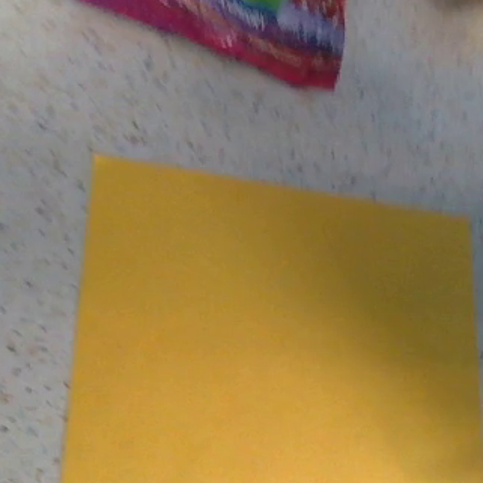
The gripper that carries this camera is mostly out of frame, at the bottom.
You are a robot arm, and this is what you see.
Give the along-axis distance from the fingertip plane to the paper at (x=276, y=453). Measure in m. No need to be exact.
Approximately 0.11 metres.
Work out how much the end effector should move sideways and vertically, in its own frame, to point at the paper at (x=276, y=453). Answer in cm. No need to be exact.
It's 3 centimetres to the right and 11 centimetres down.
